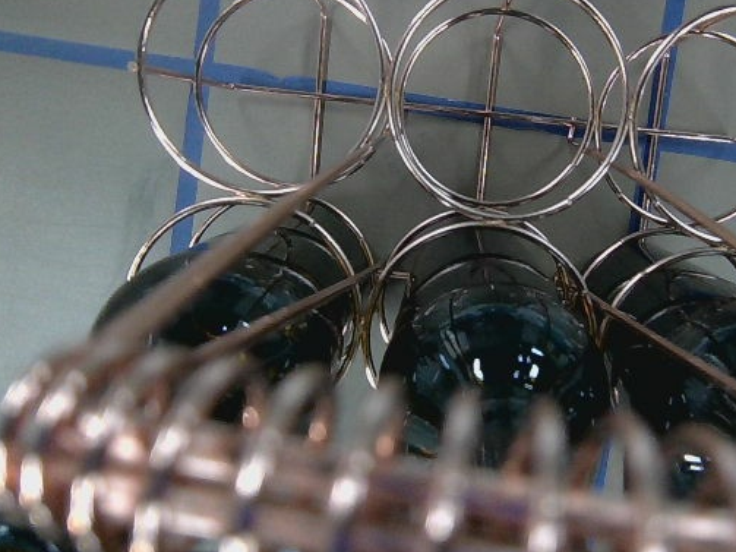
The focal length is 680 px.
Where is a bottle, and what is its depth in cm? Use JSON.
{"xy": [485, 322], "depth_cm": 19.1}
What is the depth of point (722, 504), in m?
0.174
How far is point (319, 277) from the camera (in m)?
0.240
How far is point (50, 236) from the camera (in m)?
0.350
